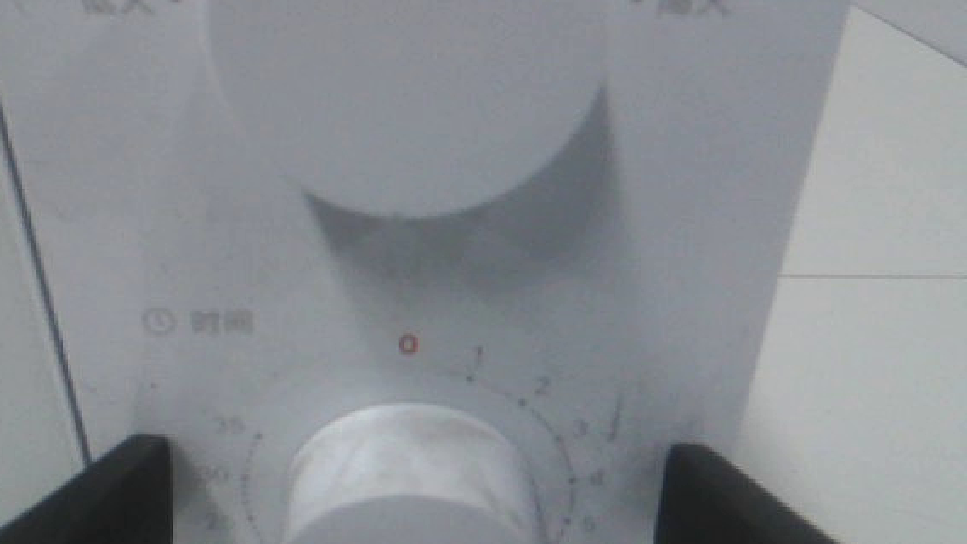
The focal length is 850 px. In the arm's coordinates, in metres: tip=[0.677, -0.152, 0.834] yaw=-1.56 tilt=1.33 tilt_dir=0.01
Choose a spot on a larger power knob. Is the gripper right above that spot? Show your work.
Larger power knob: at (405, 48)
Where the gripper would land: (425, 501)
Offset right in the image ~ -0.004 m
Offset up in the image ~ -0.005 m (measured in the arm's xy plane; from this camera angle, the point appears above the landing spot)
Image right, in the arm's axes = (cos(yaw), sin(yaw)) = (cos(-1.56), sin(-1.56)) = (0.011, -1.000)
Image up, in the arm's axes = (-sin(yaw), cos(yaw)) = (1.000, 0.011)
Move = offset right * image right + offset up * image up = -0.004 * (0.011, -1.000) + (-0.005) * (1.000, 0.011) = (-0.005, 0.004) m
Goal = tip + move = (0.677, -0.152) + (-0.005, 0.004) = (0.672, -0.148) m
Distance to move = sqrt((-0.005)**2 + 0.004**2) = 0.006 m
Lined up (within 0.02 m)? 0.006 < 0.02, so yes
